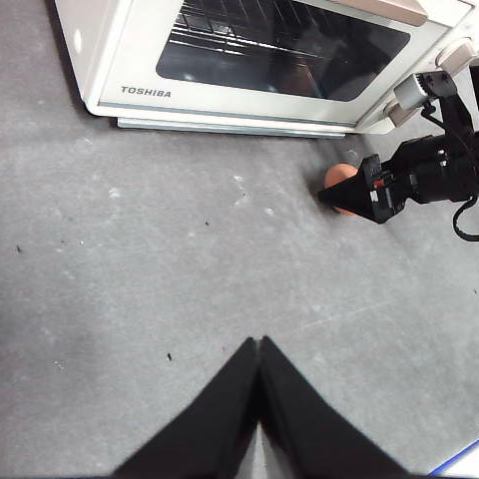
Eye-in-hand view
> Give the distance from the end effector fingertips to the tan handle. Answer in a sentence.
The tan handle lies roughly 30.5 cm from the fingertips.
